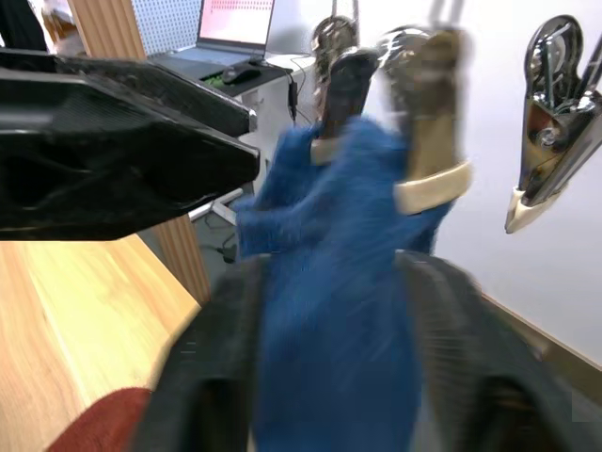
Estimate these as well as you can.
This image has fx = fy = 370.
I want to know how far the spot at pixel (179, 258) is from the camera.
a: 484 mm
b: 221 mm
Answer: a
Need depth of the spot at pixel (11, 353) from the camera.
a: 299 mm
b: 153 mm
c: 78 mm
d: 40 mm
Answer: a
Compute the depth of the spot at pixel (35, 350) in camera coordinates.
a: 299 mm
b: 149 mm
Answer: a
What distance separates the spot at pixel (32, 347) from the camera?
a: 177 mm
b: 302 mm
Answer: b
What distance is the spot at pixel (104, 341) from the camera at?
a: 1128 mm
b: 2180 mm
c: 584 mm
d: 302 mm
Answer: d
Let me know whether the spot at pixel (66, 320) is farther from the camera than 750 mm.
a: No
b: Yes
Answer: a
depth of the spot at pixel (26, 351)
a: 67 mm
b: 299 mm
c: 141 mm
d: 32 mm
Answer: b
